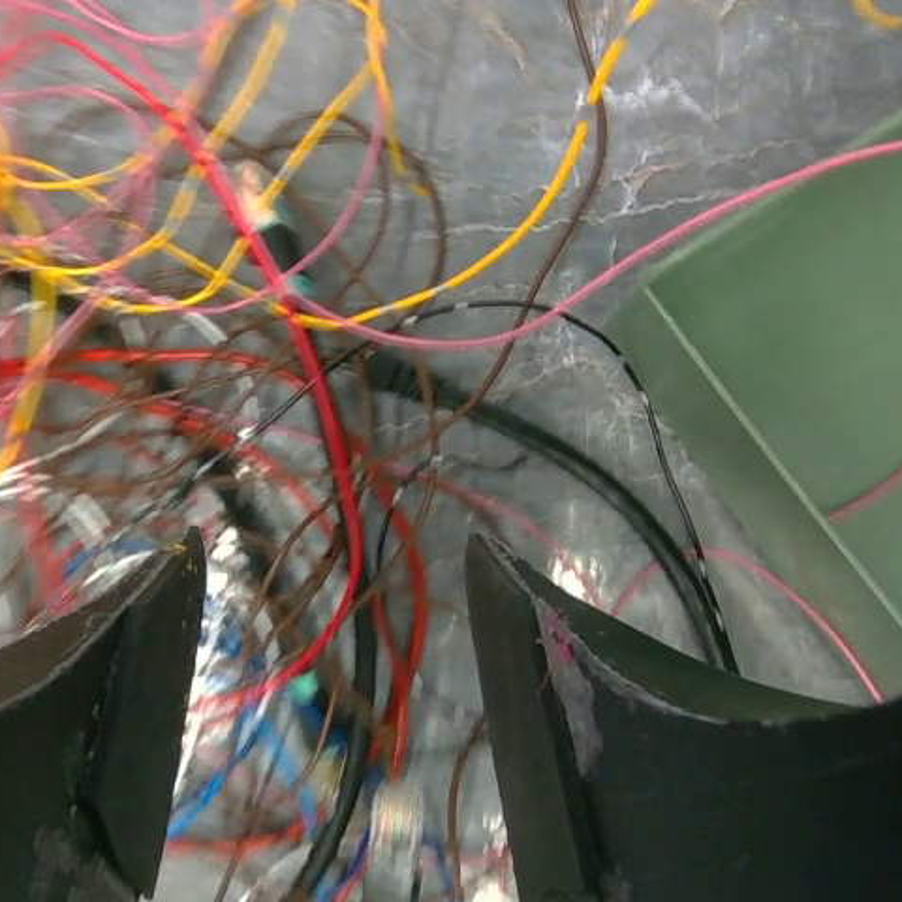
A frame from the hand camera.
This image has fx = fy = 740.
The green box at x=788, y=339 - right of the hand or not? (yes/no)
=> yes
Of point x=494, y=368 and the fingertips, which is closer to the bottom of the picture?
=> the fingertips
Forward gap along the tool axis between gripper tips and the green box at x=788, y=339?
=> 64 mm
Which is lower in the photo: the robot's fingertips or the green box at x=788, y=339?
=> the robot's fingertips
